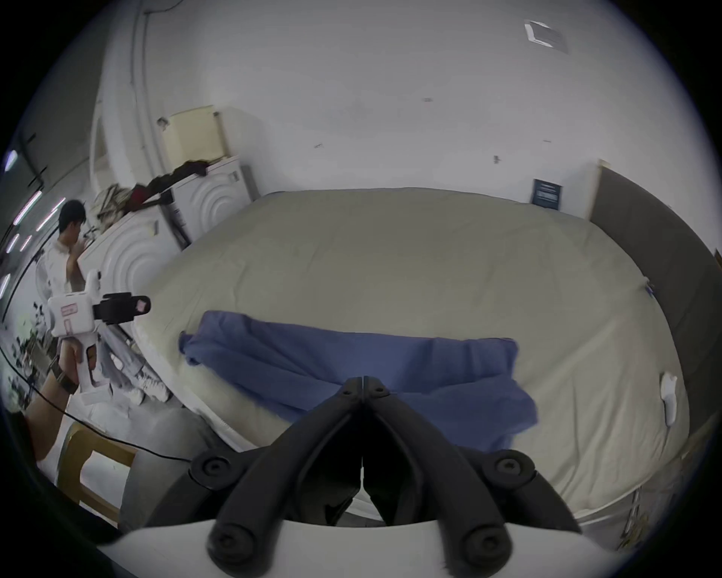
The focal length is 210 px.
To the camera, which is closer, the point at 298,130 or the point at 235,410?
the point at 235,410

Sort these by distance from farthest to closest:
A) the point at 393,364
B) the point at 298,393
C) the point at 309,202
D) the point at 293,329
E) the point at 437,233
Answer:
the point at 309,202 > the point at 437,233 > the point at 293,329 > the point at 393,364 > the point at 298,393

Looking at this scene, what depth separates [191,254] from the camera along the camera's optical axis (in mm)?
778

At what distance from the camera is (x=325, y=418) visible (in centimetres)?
7.2

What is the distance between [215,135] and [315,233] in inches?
53.18

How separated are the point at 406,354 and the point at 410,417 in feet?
0.891

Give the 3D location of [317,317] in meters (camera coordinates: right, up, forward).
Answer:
(-0.088, -0.059, 0.427)

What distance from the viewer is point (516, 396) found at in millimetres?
220

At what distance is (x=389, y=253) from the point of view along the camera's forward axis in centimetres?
56.7

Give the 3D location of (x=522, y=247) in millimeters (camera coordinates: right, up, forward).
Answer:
(491, 127, 525)

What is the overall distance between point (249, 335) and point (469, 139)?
3.870 feet

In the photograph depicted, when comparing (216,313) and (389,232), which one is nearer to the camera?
(216,313)

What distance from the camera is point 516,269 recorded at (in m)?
0.455

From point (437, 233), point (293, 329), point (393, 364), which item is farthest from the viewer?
point (437, 233)

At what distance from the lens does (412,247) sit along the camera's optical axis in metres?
0.576

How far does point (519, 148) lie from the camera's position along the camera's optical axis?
0.702 m

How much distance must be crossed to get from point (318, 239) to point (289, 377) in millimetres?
473

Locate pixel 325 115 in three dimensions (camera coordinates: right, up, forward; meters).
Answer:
(-0.201, 0.973, 0.930)

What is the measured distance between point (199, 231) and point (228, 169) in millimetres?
457

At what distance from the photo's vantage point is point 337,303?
0.451 meters

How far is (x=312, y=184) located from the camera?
1.264 m

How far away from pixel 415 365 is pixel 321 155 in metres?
1.262

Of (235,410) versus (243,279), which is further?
(243,279)
